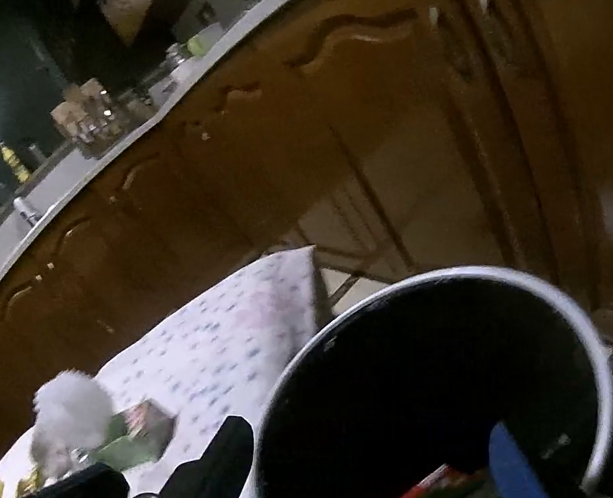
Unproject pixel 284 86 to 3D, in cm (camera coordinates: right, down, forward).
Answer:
(-5.4, -33.5, 79.3)

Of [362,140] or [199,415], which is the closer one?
[199,415]

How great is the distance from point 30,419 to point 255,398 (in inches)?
64.74

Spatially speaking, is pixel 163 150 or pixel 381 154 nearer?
pixel 381 154

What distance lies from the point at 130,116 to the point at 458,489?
2077 mm

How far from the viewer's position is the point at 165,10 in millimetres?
1721

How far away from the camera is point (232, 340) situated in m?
0.39

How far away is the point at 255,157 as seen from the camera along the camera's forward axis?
1.14 meters

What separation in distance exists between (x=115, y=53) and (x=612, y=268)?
2484 mm

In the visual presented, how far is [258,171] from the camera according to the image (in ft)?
3.90

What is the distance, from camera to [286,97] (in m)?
0.82

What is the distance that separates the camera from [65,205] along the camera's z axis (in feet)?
4.54

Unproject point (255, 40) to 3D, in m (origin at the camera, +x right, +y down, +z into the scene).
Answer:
(-0.113, -0.419, 0.737)

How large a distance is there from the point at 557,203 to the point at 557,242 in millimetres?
78

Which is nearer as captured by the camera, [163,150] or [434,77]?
[434,77]

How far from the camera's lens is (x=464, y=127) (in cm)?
54.3

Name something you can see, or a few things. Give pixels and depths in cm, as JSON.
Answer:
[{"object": "paper", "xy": [72, 407], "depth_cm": 32.2}]

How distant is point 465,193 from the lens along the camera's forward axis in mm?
639
